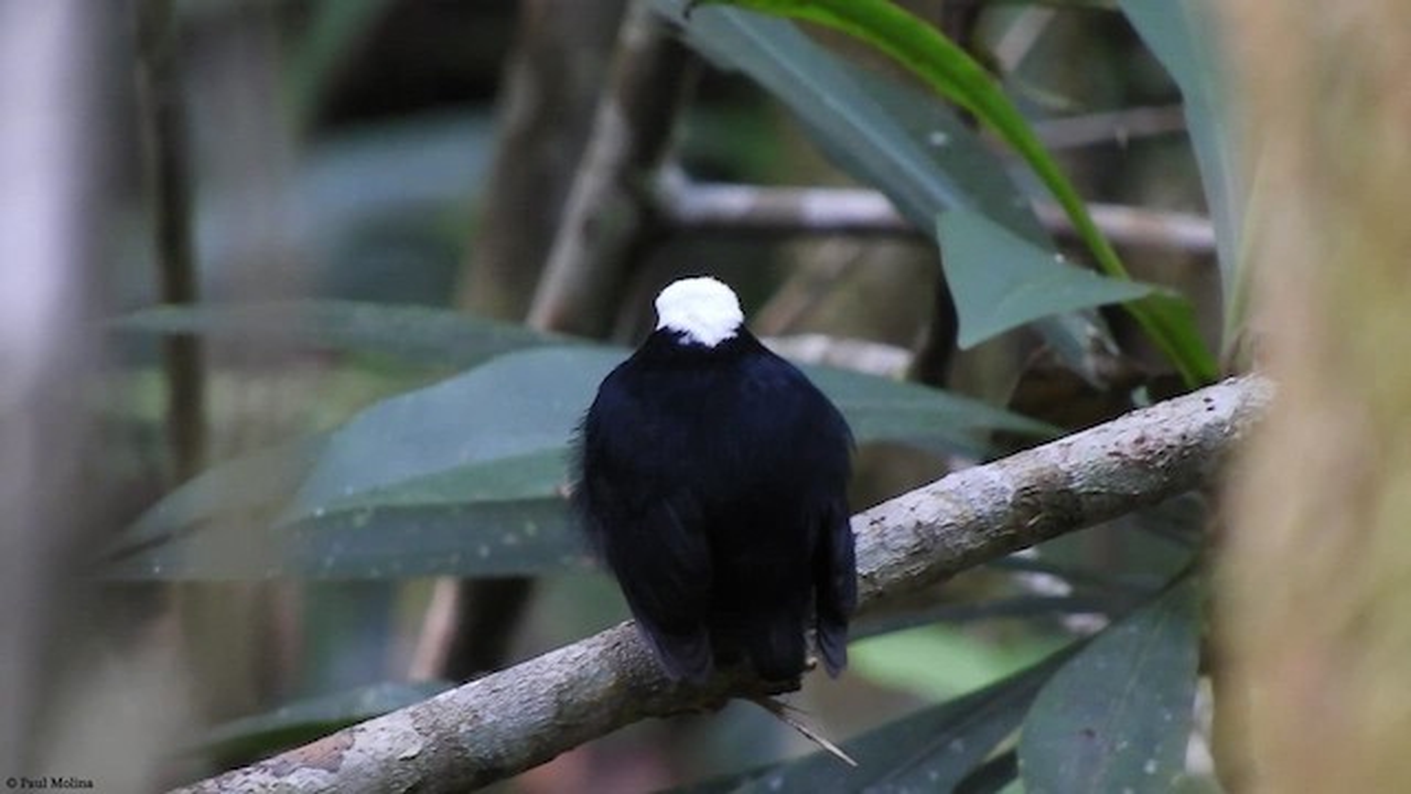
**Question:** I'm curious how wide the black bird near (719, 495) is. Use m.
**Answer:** Somewhere near 0.05 m.

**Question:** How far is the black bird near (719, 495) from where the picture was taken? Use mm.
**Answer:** Around 549 mm.

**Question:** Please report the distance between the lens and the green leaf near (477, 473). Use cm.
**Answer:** Maybe 58 cm.

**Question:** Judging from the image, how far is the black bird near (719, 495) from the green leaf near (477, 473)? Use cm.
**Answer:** I'd say 6 cm.

